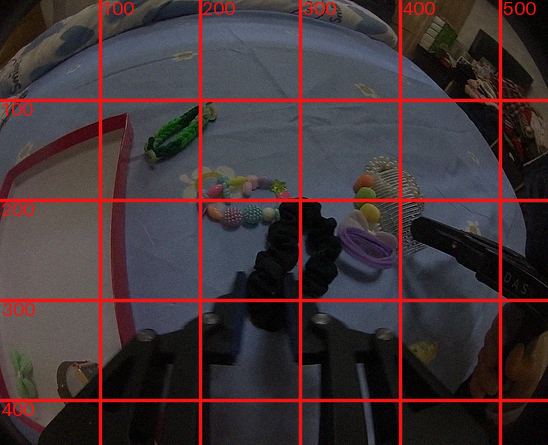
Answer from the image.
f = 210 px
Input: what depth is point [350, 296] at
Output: ~13.6 centimetres
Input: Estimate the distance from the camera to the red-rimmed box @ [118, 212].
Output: ~12.3 centimetres
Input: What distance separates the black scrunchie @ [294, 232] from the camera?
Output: ~13.3 centimetres
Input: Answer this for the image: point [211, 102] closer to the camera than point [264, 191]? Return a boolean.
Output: false
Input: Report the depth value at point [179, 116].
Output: ~18.8 centimetres
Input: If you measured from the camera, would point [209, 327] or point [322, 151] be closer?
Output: point [209, 327]
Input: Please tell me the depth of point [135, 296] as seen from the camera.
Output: ~11.4 centimetres
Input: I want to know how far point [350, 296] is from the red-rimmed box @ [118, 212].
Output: ~17.5 centimetres
